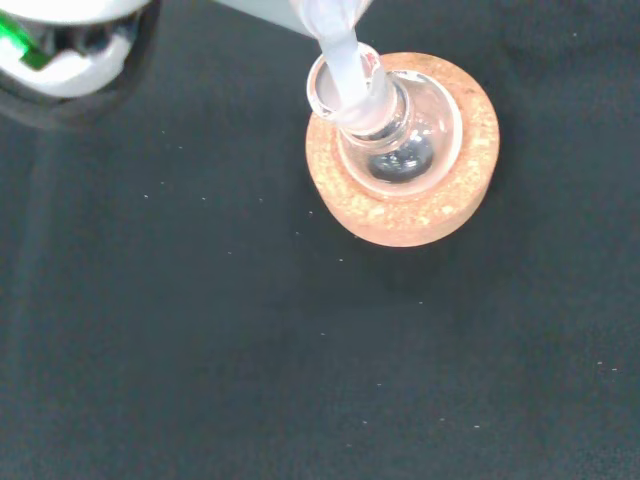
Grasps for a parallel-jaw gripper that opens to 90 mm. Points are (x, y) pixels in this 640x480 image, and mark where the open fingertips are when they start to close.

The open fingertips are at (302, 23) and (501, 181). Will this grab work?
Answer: Yes

